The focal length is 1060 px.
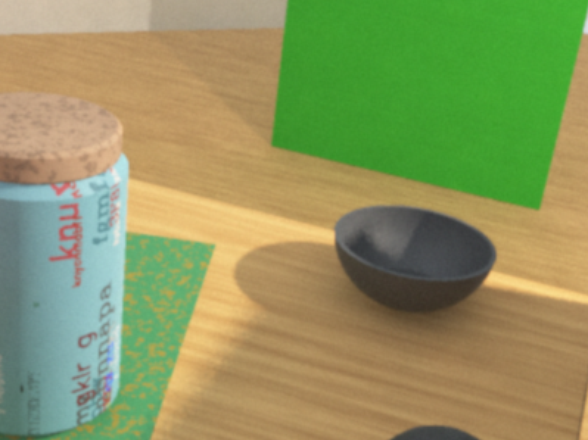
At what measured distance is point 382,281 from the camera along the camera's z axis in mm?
639

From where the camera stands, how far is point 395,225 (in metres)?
0.724

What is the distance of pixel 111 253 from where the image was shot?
496 mm

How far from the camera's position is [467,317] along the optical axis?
67.7 centimetres

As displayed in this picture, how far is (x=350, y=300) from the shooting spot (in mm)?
679

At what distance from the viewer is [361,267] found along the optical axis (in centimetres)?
64.4
